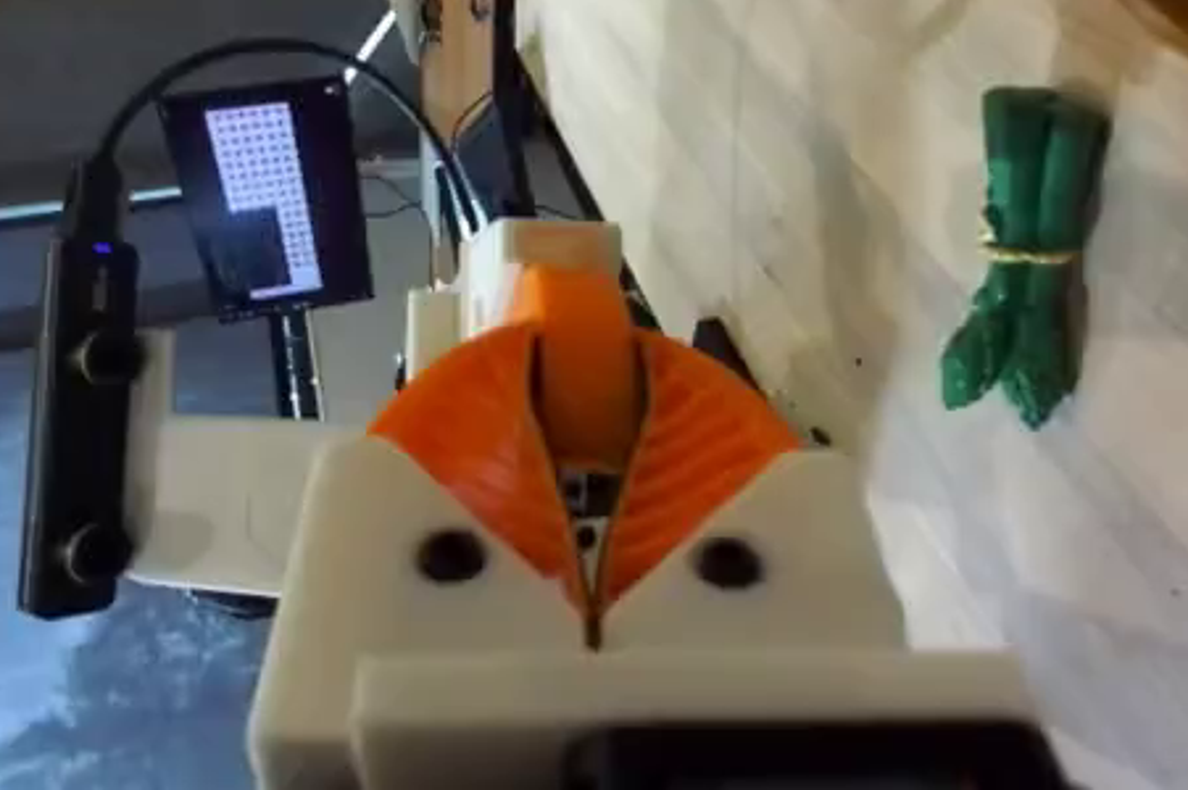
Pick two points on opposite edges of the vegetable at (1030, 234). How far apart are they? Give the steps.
Real size ≈ 9.1 cm
Endpoints: (1004, 396), (1054, 87)
Apparent size = √((1054 − 1004)² + (396 − 87)²) = 313 px
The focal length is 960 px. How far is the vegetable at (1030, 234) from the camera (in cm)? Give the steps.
Depth = focal length × real size / apparent size = 960 × 9.1 / 313 = 27.9 cm
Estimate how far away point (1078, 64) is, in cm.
26.6
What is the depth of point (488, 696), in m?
0.10
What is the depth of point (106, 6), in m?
2.55
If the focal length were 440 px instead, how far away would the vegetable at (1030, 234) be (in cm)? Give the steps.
Depth = focal length × real size / apparent size = 440 × 9.1 / 313 = 12.8 cm
